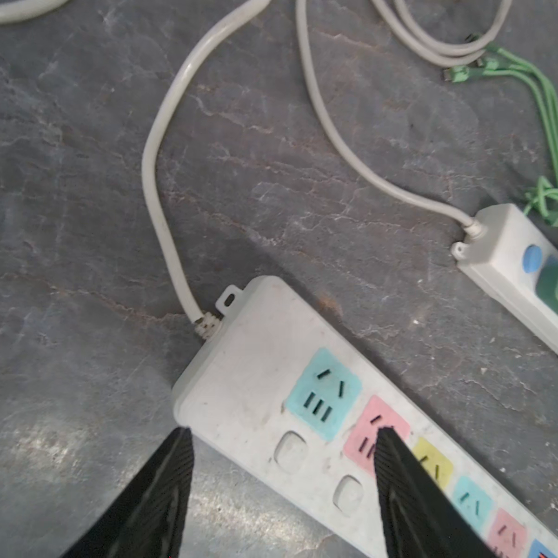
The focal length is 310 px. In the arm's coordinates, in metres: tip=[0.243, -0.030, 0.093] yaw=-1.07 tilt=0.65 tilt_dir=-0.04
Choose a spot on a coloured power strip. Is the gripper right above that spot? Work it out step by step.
Coloured power strip: at (279, 394)
Going straight down, the gripper lands at: (233, 395)
Offset right in the picture ≈ 0.023 m
Offset up in the picture ≈ -0.002 m
Picture right, in the arm's axes = (cos(yaw), sin(yaw)) = (cos(-1.07), sin(-1.07)) = (0.480, -0.877)
Picture up, in the arm's axes = (-sin(yaw), cos(yaw)) = (0.877, 0.480)
Move = offset right × picture right + offset up × picture up = 0.023 × (0.480, -0.877) + (-0.002) × (0.877, 0.480) = (0.009, -0.021) m
Target = tip + move = (0.243, -0.030) + (0.009, -0.021) = (0.252, -0.051) m
Distance to move = √(0.009² + (-0.021)²) = 0.023 m
Lined up (within 0.02 m)? 0.023 ≥ 0.02, so no
